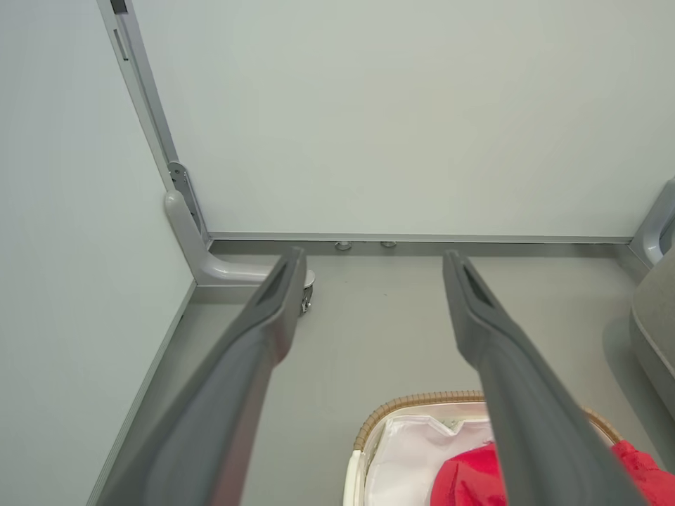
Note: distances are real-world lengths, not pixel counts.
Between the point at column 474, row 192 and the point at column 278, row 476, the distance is 22 inches.
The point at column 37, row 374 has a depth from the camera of 13 inches.
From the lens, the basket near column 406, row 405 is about 15 inches away.
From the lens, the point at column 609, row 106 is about 21 inches away.
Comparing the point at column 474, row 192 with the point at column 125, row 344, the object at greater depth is the point at column 474, row 192.
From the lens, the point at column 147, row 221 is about 19 inches away.
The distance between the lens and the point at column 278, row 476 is 18 inches.
